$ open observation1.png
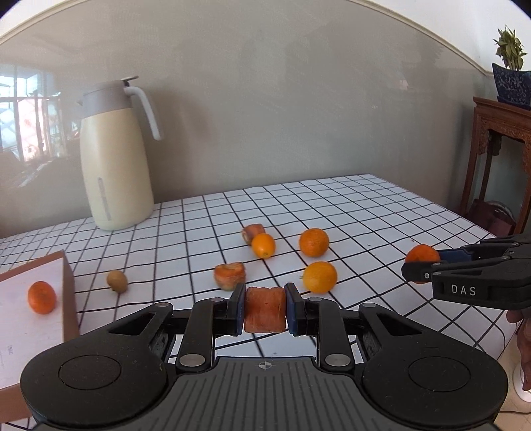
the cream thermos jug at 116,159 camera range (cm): 36.2
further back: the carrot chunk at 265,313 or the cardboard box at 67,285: cardboard box
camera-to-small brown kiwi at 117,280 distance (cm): 25.2
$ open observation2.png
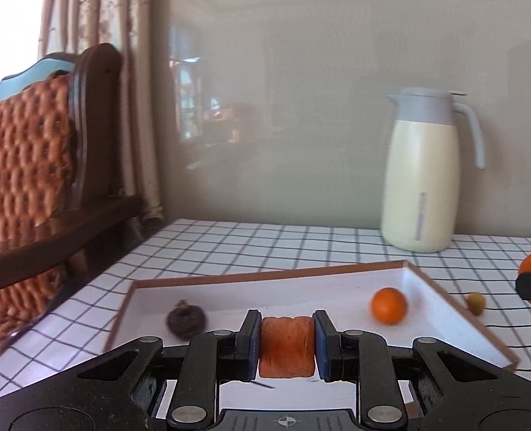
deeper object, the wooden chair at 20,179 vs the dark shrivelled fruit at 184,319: wooden chair
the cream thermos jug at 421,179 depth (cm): 48.9
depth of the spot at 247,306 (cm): 37.7
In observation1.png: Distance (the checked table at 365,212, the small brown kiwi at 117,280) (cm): 42.4
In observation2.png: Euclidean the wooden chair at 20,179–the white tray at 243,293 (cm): 58.6
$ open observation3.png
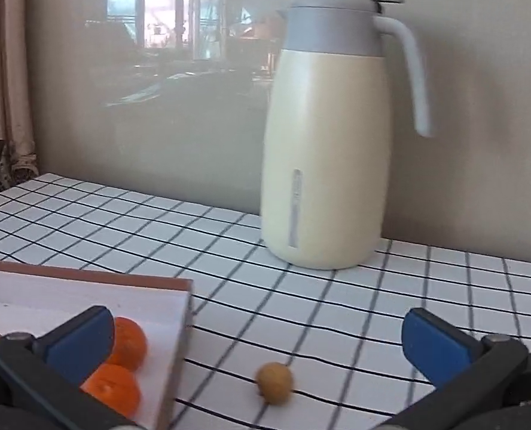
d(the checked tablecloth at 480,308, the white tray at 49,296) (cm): 40.0
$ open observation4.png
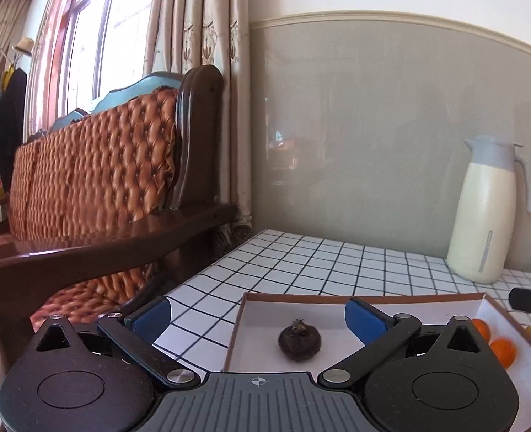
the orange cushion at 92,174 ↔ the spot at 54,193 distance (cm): 31.0
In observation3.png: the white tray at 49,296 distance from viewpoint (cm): 35.3
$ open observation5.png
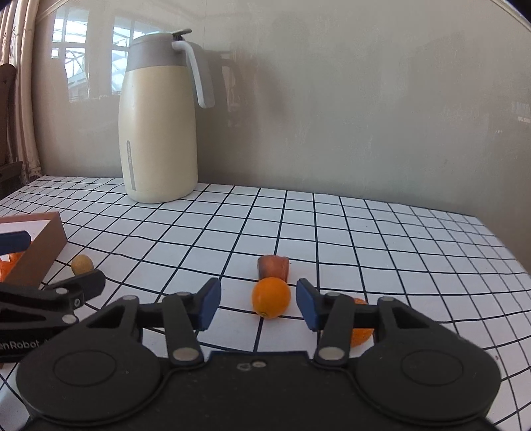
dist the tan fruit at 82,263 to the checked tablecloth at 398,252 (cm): 36.9
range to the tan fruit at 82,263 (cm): 20.3
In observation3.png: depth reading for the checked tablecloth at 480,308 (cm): 39.4
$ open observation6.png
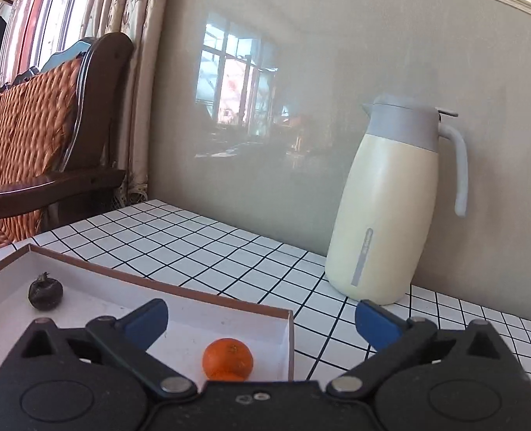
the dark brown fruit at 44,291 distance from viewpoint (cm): 24.0
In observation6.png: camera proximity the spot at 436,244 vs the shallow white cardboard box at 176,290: shallow white cardboard box at 176,290
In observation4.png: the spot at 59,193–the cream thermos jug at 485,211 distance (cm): 120.2
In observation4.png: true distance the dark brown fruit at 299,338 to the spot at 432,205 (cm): 47.2
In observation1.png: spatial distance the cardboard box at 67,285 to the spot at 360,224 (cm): 44.4
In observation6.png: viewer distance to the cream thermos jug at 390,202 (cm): 33.2
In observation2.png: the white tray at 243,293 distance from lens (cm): 37.2
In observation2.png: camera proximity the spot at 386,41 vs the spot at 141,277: spot at 141,277
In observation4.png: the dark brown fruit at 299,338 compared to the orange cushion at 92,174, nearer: dark brown fruit
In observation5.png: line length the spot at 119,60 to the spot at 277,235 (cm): 51.8
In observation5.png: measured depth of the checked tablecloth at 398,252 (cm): 28.4
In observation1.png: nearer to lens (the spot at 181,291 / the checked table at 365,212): spot at 181,291
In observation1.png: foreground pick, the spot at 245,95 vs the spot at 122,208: spot at 122,208
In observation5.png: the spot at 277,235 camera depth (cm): 31.1
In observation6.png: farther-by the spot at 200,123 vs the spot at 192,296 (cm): 33.9
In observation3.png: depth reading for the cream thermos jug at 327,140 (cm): 41.1
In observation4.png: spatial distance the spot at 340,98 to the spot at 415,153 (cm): 21.3
